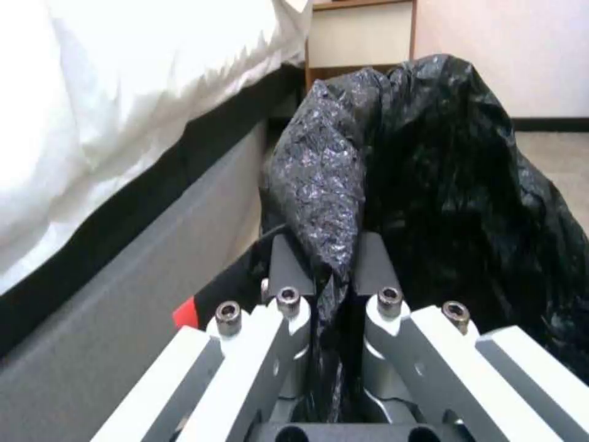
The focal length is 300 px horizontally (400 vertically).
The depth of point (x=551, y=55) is 119 cm.
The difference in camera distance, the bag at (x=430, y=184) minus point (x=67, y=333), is -23 cm.
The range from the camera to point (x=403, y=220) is 19 cm.
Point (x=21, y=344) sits 37 cm from the camera.
